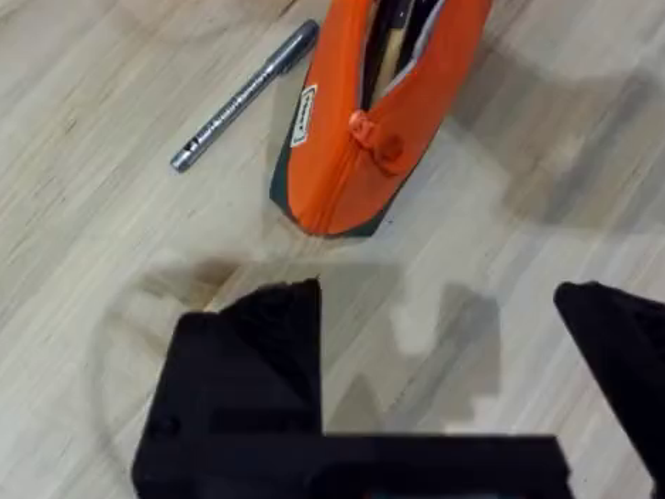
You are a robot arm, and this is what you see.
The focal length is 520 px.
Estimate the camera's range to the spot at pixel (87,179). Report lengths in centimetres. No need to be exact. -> 34 centimetres
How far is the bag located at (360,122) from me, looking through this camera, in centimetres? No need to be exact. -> 27 centimetres
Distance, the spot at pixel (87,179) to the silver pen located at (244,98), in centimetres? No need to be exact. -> 12 centimetres
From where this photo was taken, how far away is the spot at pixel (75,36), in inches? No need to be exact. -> 14 inches
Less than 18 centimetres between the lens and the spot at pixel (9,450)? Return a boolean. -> False
